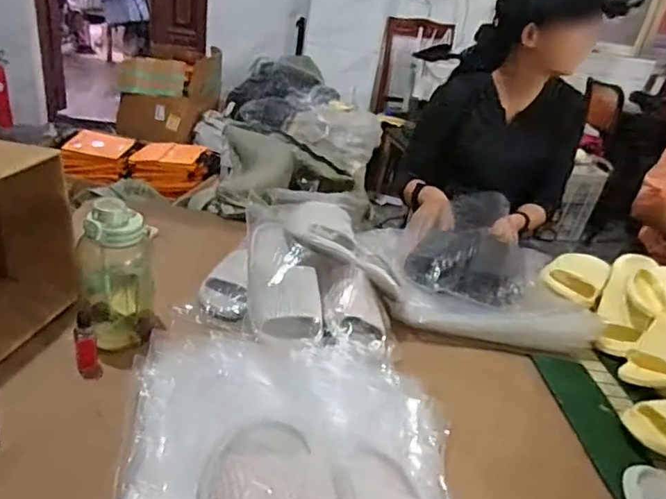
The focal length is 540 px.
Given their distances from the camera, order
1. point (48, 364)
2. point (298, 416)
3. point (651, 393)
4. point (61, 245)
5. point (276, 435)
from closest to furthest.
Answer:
point (276, 435) < point (298, 416) < point (48, 364) < point (61, 245) < point (651, 393)

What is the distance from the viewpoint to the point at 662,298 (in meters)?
0.978

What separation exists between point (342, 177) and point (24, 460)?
1.192 metres

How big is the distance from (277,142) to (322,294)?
929 millimetres

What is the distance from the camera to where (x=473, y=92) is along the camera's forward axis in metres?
1.510

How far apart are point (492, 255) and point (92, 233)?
2.468 ft

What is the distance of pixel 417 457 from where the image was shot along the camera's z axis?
0.580 metres

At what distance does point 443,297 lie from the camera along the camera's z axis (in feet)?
3.248

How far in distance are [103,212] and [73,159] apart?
71.00 inches

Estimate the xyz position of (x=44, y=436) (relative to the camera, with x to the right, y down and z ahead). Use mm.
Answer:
(-342, 221, 593)

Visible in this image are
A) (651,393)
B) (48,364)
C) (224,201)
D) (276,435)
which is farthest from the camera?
(224,201)

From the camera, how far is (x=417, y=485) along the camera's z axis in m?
0.546

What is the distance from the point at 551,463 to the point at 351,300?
1.207 feet

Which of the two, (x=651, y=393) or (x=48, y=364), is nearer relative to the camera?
(x=48, y=364)

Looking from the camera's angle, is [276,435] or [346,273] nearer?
[276,435]

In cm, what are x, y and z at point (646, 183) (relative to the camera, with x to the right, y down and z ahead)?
(88.4, -18.2, 164.6)

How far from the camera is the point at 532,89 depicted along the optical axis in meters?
1.438

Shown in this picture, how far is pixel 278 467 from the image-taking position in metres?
0.431

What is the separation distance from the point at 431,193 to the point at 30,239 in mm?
926

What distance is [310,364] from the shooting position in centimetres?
74.3

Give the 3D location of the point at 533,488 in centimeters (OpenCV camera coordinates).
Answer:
(27.9, 33.7, 76.4)

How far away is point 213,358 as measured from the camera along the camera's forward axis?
2.271 feet

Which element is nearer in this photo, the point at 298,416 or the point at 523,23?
the point at 298,416
